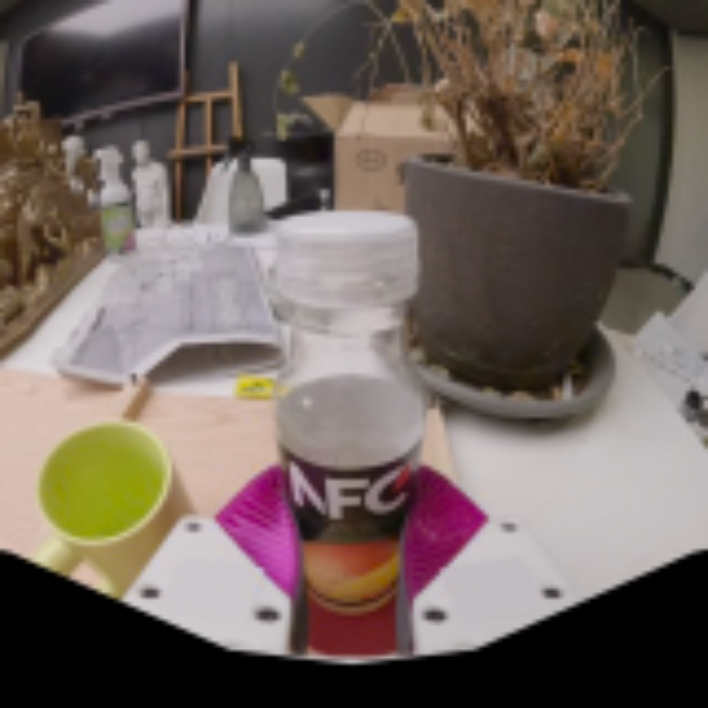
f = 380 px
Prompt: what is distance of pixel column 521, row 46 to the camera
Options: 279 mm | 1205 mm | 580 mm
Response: 279 mm

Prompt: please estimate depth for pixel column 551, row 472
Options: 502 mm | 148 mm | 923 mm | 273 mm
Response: 273 mm

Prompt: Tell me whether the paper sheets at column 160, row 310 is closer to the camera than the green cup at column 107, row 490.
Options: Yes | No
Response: No

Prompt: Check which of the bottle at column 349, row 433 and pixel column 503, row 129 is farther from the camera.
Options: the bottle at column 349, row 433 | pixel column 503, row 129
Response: pixel column 503, row 129

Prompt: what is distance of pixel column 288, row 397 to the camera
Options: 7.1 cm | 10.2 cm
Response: 10.2 cm

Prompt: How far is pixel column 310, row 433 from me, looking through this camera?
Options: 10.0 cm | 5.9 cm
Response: 10.0 cm

